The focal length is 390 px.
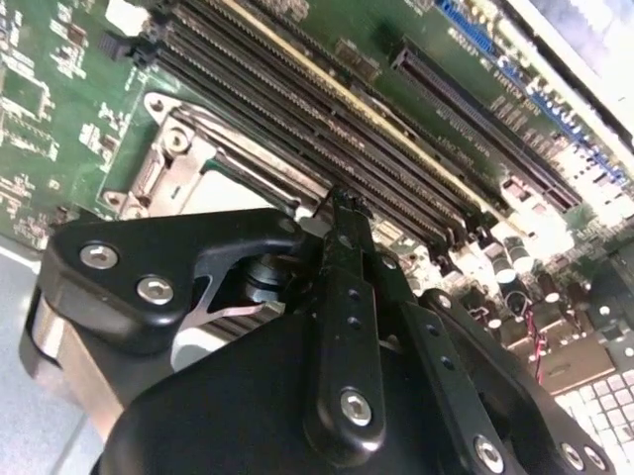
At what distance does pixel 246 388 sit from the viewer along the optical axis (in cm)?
6.5

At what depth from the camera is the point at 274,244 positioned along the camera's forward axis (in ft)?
0.338

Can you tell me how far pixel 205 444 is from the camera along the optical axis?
54 mm

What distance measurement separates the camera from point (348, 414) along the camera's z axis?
6.1cm

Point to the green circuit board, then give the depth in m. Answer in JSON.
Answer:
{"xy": [59, 110], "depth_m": 0.153}

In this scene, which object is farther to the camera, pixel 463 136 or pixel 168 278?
pixel 463 136

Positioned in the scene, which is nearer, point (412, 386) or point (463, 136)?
point (412, 386)

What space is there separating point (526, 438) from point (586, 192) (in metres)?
0.111

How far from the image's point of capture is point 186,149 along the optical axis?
15.2 centimetres

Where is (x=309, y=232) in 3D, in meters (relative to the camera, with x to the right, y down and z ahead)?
(-0.002, -0.001, 0.124)

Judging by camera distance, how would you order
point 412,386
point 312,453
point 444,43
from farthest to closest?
point 444,43 > point 412,386 > point 312,453

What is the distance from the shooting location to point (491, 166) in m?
0.150

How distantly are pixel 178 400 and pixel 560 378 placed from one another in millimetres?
186

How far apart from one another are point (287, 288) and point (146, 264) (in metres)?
0.045

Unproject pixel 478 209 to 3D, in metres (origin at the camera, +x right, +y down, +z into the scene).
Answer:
(0.066, -0.011, 0.159)

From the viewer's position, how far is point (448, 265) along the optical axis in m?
0.162

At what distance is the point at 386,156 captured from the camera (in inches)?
5.81

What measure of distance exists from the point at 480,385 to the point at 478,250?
2.74 inches
